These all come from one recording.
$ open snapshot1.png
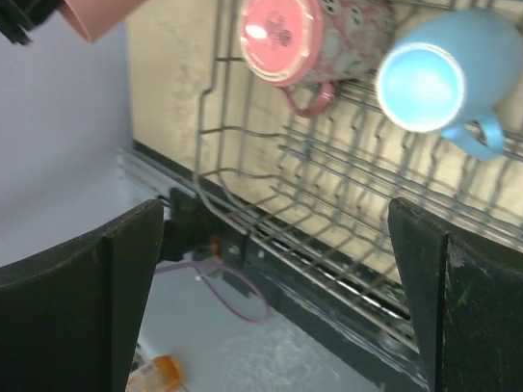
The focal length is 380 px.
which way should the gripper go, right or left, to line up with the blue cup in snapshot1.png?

Right.

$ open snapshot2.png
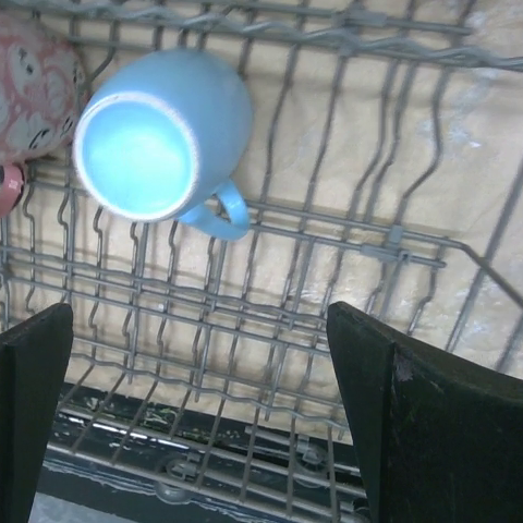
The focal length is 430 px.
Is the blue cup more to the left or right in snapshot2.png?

Left.

